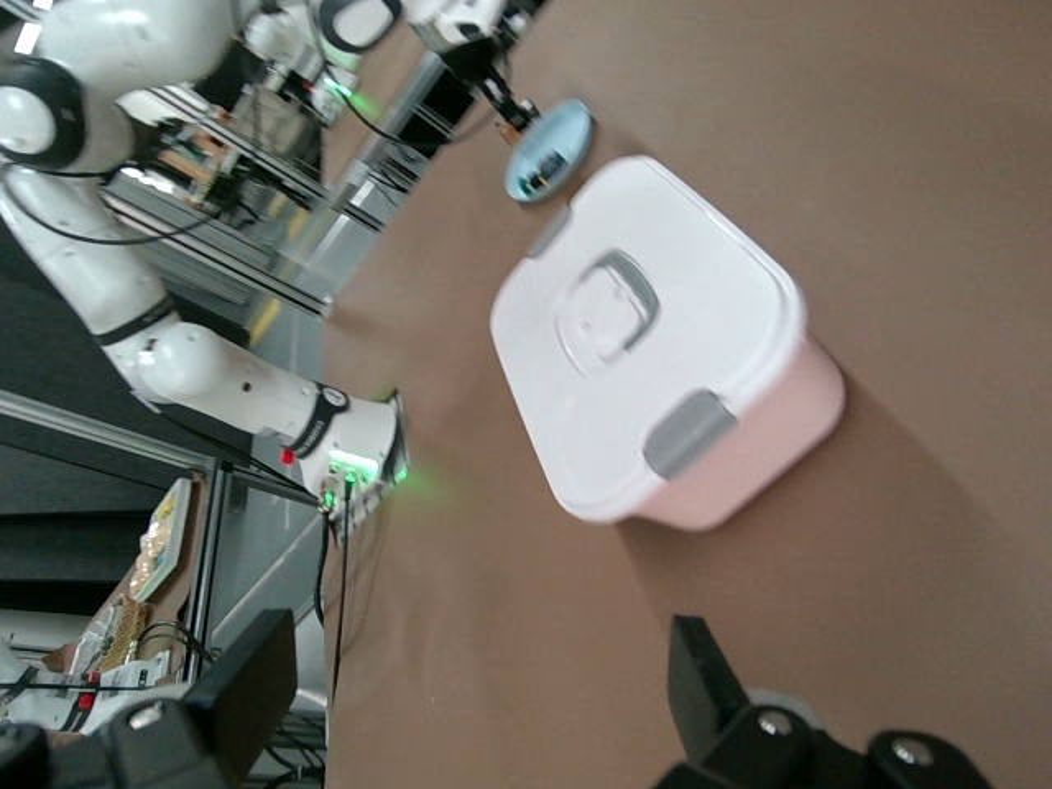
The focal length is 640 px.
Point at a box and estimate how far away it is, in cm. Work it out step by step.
Position in the image: (658, 378)
Edge pixels: (545, 470), (763, 252)
Size in the image = √((763 - 545)² + (470 - 252)²) = 308 px
True size ≈ 23.6 cm
Distance from the camera = focal length · true size / size in the image = 640 · 23.6 / 308 = 49.0 cm
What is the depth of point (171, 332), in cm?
84.2
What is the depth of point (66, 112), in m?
0.679
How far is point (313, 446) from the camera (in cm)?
101.1
